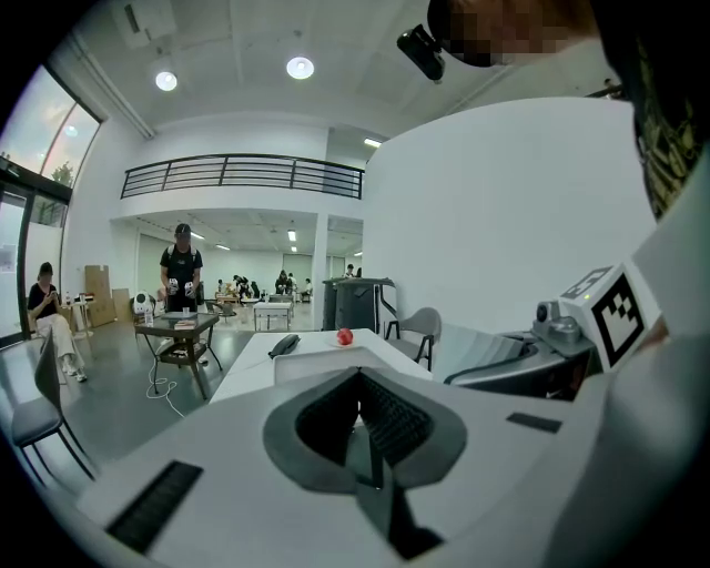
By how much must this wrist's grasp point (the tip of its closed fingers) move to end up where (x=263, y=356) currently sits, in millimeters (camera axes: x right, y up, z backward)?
(-390, -249, -502)

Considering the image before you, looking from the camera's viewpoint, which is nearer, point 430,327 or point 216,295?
point 430,327

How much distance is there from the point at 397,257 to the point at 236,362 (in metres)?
2.092

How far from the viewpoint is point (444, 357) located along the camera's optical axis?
0.131m

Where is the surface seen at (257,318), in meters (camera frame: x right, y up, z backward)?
(-2.002, -0.719, -3.112)

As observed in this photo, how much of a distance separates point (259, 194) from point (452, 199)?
3.269m

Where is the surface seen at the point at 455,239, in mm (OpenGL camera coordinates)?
(917, 414, -1381)

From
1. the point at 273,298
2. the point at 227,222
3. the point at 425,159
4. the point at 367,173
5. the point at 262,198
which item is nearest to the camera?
the point at 425,159

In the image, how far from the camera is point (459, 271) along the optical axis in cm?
134.5

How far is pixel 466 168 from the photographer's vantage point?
118.7 centimetres

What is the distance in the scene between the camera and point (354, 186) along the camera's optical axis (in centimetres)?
352.7

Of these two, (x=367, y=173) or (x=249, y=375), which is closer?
(x=249, y=375)

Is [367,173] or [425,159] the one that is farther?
[367,173]

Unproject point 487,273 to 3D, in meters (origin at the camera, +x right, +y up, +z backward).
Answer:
(1.022, 0.081, -1.101)

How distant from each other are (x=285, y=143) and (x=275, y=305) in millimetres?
3614

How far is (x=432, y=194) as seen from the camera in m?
1.626

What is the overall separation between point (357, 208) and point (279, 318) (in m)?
2.877

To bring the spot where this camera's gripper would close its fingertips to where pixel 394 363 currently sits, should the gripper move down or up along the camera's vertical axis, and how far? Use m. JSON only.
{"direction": "down", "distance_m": 0.271}

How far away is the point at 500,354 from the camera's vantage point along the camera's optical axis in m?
0.094

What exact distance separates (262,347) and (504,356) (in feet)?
2.769

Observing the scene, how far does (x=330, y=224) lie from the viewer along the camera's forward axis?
12.833ft

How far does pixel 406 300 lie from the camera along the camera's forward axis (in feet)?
6.656

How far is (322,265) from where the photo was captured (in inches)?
125.53

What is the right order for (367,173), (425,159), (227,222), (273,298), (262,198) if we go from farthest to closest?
(273,298) → (227,222) → (367,173) → (262,198) → (425,159)

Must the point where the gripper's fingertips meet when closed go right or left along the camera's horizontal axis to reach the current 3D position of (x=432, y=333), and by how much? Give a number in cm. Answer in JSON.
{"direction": "right", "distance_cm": 69.3}

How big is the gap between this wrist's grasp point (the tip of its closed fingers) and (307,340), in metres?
0.820

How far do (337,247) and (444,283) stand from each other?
4.316 m
